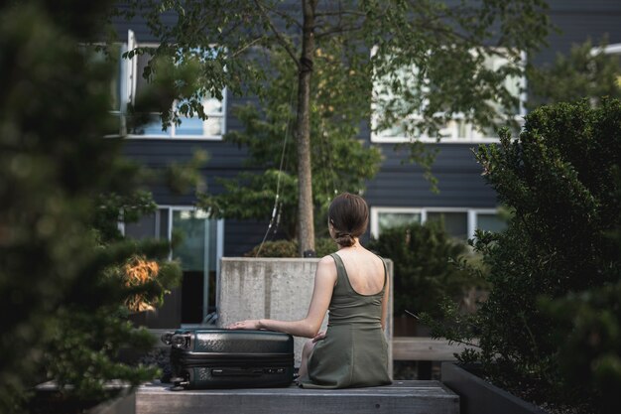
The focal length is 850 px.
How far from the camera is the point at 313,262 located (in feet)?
22.7

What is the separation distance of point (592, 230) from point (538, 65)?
1334 cm

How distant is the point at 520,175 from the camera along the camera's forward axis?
14.9 ft

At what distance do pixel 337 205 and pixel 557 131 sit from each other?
1220 millimetres

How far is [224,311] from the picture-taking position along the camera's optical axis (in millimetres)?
6922

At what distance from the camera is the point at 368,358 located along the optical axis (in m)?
4.69

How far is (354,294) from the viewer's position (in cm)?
466

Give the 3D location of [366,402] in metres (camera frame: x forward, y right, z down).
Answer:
(4.37, 0.29, 1.00)

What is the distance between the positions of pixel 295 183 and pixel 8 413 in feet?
33.9

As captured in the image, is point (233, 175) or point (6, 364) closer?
point (6, 364)

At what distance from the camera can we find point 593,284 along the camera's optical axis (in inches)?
156

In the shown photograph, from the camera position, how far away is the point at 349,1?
9742mm

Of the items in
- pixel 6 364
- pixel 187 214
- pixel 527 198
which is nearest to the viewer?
pixel 6 364

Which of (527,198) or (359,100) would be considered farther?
(359,100)

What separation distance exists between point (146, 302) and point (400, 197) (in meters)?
13.8

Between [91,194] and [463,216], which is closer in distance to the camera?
[91,194]

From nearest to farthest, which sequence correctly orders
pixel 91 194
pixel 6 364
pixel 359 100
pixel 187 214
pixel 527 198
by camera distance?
1. pixel 6 364
2. pixel 91 194
3. pixel 527 198
4. pixel 359 100
5. pixel 187 214

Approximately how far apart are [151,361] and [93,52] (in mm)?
6216

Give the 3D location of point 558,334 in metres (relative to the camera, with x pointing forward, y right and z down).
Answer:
(2.35, 0.69, 0.35)

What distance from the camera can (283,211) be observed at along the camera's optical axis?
45.3 feet

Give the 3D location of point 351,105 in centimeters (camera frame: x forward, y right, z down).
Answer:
(1114, 54, -133)

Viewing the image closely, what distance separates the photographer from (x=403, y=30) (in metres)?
8.04

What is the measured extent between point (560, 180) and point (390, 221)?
1253cm
